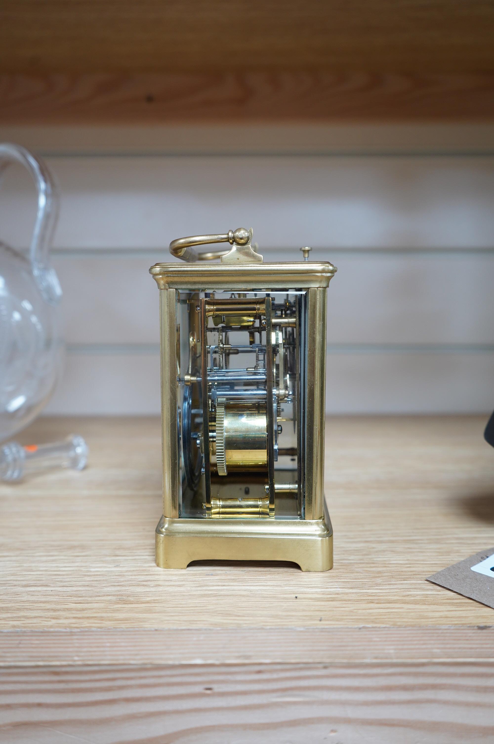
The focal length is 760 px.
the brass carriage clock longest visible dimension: 14 cm.
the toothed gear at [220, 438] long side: 3 cm.
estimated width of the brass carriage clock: 7 cm.
